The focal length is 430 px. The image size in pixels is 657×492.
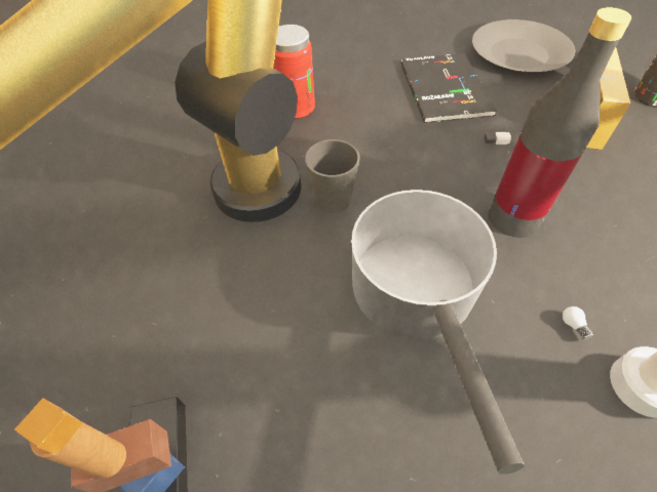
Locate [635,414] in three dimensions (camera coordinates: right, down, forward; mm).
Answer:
(344, 189, 484)

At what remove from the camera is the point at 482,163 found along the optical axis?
72.7 cm

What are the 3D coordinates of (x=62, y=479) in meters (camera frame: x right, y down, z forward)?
(-0.284, 0.249, 0.461)

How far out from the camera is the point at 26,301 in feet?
1.941

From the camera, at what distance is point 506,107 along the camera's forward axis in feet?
2.675

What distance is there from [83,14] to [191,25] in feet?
2.293

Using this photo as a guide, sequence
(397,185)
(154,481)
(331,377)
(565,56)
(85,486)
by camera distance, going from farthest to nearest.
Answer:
(565,56) > (397,185) > (331,377) > (154,481) > (85,486)

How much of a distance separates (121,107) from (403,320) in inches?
27.55

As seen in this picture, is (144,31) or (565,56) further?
(565,56)

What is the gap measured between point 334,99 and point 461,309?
51.9cm

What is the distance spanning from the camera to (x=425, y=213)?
594mm

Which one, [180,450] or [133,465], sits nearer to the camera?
[133,465]

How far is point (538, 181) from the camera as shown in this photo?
1.787 ft

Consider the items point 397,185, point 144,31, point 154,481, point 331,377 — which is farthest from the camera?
point 397,185

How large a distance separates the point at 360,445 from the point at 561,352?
0.887 feet

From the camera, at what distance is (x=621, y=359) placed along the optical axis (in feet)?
1.626

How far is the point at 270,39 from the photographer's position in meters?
0.502

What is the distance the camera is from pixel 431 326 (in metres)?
0.513

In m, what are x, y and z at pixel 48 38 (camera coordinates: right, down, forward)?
(-0.268, -0.199, 0.414)

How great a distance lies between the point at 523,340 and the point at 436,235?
178 mm

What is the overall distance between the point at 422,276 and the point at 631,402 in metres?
0.271

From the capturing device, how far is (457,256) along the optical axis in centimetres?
61.2

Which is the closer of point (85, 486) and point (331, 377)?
point (85, 486)
